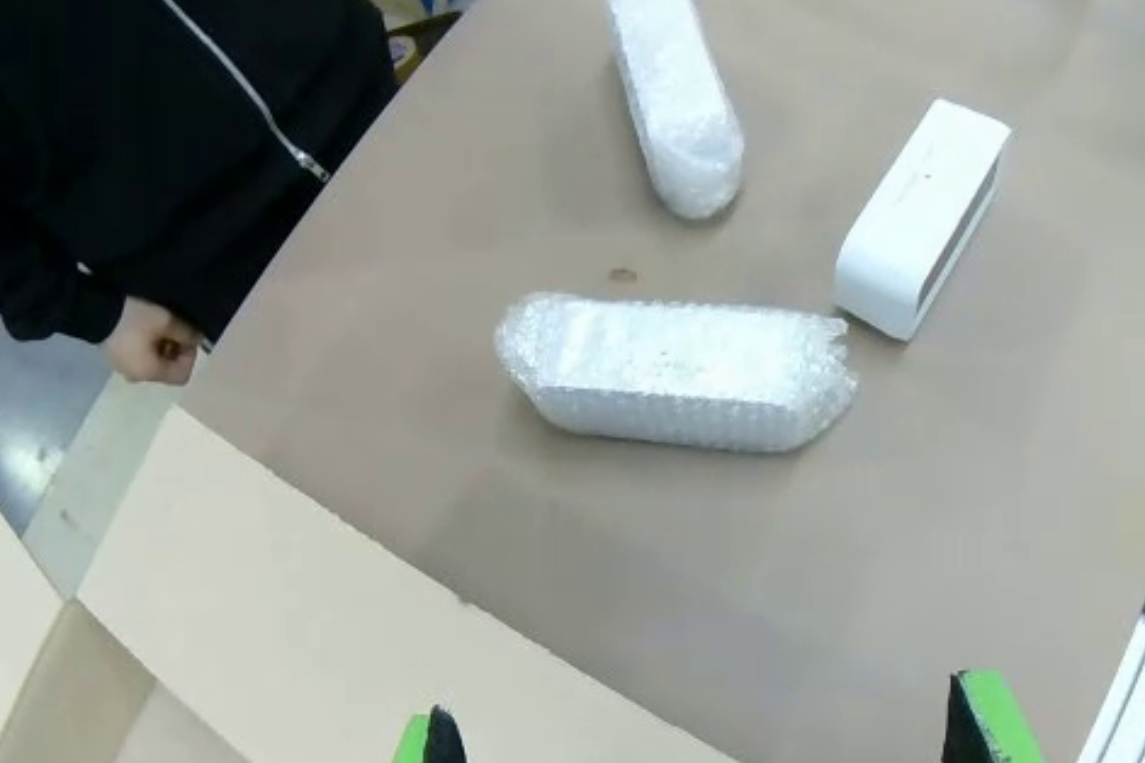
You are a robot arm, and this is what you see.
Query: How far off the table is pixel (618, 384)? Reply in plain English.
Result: It's 7.7 cm up.
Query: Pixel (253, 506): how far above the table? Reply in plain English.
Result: Its height is 11.6 cm.
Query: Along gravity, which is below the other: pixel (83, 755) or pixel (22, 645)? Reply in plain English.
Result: It's pixel (83, 755).
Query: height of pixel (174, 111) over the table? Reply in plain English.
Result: It's 8.9 cm up.
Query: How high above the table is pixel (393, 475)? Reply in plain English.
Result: It's 0.0 cm up.
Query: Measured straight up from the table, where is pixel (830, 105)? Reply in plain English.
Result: It's 0.0 cm up.
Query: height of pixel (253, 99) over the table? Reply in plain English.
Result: Its height is 4.7 cm.
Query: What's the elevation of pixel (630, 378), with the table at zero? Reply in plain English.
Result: It's 7.7 cm up.
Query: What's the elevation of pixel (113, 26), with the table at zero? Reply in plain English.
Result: Its height is 17.3 cm.
